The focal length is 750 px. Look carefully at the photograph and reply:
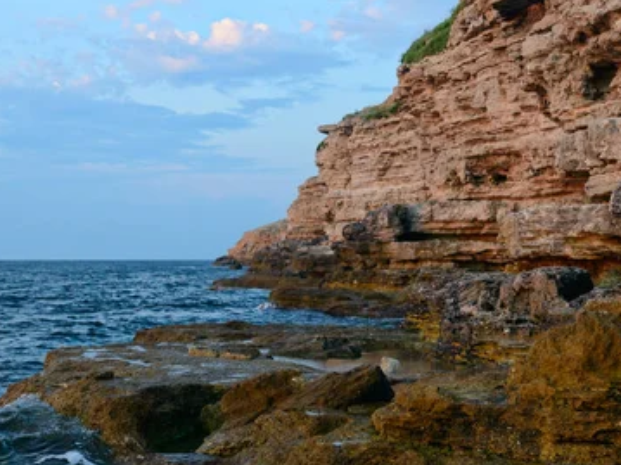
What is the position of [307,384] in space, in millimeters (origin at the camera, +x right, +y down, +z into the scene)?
(-43, 2157, 10558)

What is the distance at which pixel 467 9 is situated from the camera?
3520 centimetres

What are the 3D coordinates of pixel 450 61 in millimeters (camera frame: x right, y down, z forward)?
(6615, -8059, 35046)

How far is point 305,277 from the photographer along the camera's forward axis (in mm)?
43780

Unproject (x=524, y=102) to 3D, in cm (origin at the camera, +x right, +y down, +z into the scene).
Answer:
(828, -500, 2851)

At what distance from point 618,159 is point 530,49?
9030 millimetres

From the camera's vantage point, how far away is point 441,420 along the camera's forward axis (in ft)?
23.7

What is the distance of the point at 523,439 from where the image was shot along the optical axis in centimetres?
675

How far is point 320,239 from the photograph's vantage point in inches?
2265

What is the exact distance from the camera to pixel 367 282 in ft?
111

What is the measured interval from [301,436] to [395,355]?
837 centimetres

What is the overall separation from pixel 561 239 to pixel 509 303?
4833mm

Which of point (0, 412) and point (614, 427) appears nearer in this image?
point (614, 427)

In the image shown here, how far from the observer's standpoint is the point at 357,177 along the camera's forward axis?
157 ft

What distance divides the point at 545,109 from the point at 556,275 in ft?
45.0

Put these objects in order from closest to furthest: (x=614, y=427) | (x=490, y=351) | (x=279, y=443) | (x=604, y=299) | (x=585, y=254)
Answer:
(x=614, y=427), (x=279, y=443), (x=604, y=299), (x=490, y=351), (x=585, y=254)

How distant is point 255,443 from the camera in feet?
29.8

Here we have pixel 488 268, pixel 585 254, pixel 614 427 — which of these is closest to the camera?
pixel 614 427

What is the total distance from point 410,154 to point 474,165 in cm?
1277

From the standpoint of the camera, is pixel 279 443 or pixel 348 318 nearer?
pixel 279 443

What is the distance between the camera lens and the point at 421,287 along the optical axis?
25498 millimetres

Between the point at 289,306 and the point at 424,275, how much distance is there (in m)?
6.47

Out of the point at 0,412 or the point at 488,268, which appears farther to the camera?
the point at 488,268
